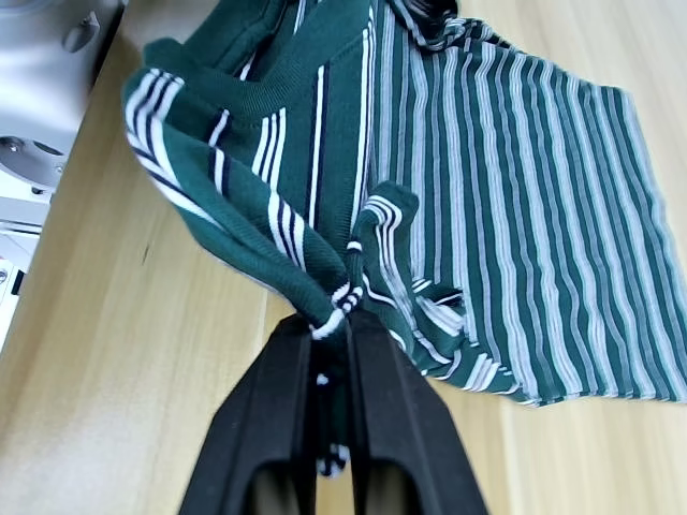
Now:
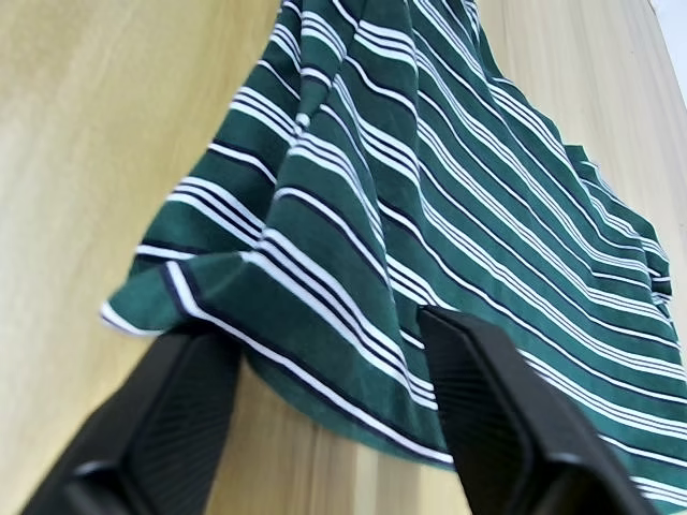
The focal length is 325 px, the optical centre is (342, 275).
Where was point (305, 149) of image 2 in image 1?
moved
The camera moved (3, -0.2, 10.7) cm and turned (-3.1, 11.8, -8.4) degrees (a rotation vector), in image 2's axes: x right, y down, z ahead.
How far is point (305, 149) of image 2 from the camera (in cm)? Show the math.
Match in image 1: it moved, so can't triangulate
Depth by eye ≈ 10.5 cm
